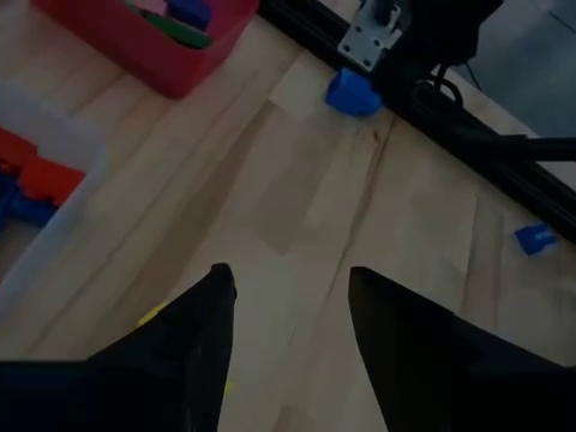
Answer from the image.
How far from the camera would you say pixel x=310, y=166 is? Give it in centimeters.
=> Approx. 39.4 centimeters
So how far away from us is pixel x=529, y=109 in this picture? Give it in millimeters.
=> Approx. 2676 millimeters
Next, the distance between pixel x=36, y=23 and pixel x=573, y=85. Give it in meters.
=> Approx. 3.873 meters
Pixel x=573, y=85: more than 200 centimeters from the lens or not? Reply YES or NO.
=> YES
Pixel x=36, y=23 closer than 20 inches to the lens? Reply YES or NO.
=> YES
